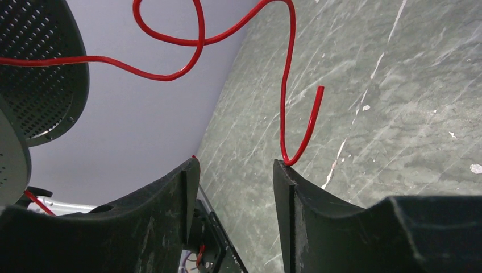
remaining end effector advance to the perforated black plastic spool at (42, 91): 4 cm
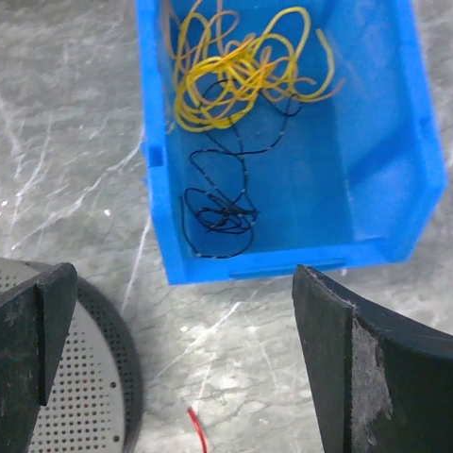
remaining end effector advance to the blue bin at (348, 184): 14 cm
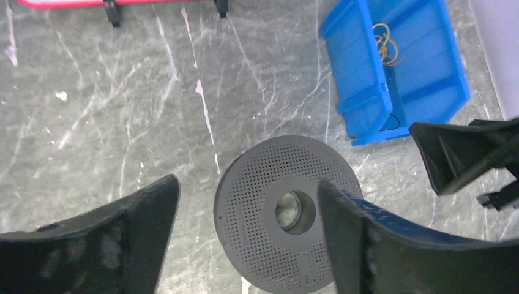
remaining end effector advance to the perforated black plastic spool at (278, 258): 2 cm
